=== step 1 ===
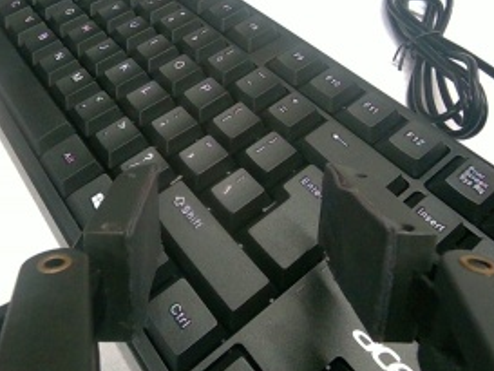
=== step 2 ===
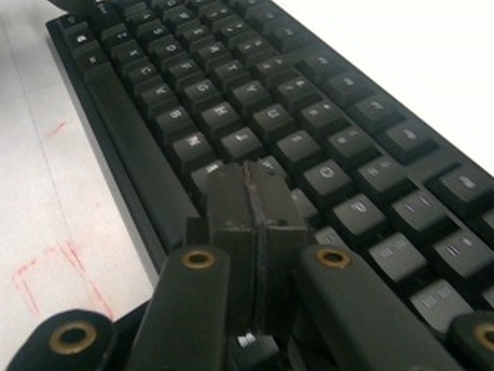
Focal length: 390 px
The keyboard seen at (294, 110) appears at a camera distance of 18.1 cm.
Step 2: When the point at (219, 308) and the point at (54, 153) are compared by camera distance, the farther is the point at (54, 153).
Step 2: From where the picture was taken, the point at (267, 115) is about 17.5 cm away.
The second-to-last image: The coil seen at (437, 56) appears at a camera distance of 18.0 cm.
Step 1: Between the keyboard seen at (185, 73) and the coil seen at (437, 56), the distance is 11.1 cm.
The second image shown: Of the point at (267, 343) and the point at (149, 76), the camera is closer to the point at (267, 343).
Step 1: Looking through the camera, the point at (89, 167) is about 13.6 cm away.
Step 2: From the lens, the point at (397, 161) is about 16.5 cm away.
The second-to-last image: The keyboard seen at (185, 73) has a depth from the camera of 16.0 cm.
